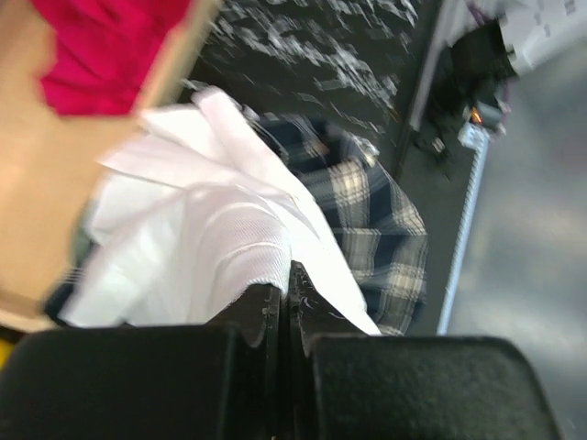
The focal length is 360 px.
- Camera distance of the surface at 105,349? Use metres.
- Roughly 0.03 metres.
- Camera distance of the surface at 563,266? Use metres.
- Roughly 0.56 metres.
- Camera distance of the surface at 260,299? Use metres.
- Roughly 0.10 metres.
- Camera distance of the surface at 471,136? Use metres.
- Roughly 0.57 metres.
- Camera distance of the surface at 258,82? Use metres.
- Roughly 0.54 metres.
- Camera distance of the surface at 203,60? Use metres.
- Roughly 0.53 metres.
